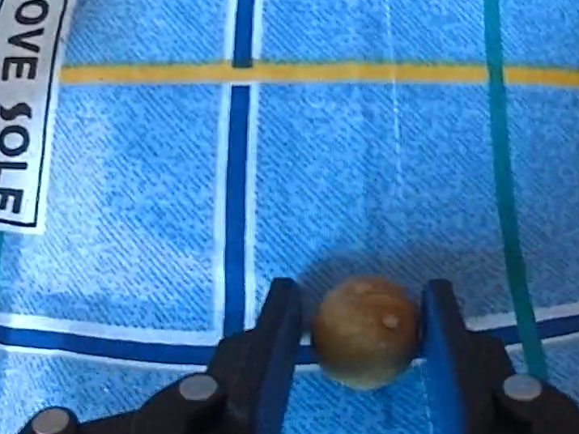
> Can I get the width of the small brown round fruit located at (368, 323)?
roughly 2.4 cm
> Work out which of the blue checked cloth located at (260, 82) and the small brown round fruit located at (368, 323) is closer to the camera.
the small brown round fruit
